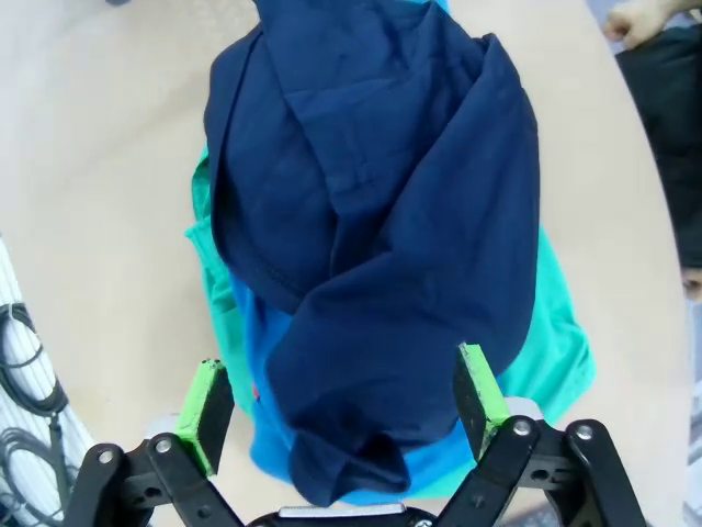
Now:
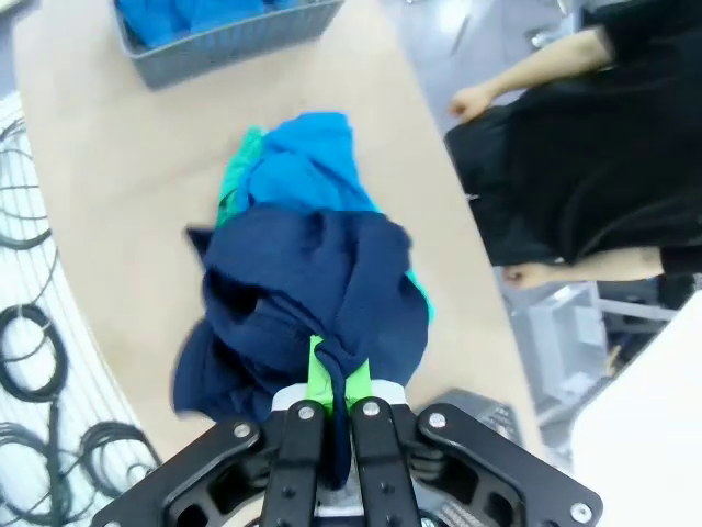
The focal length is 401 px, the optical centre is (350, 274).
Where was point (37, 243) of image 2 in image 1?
hidden
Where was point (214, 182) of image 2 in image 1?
[203, 133]
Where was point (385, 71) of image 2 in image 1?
out of view
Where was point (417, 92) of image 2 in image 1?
out of view
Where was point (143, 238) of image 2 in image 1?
[100, 234]
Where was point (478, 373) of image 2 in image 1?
[630, 452]
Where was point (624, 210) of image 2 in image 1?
out of view
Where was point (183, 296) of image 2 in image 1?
[161, 328]
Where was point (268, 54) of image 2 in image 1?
out of view
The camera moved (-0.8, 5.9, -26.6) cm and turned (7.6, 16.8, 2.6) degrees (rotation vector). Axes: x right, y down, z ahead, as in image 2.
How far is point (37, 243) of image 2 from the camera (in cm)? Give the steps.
Match in image 1: hidden, so can't triangulate
Estimated depth ~ 54.7 cm
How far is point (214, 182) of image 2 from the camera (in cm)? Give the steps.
Match in image 1: (203, 133)
Lens distortion: too large to triangulate
Estimated depth ~ 50.9 cm
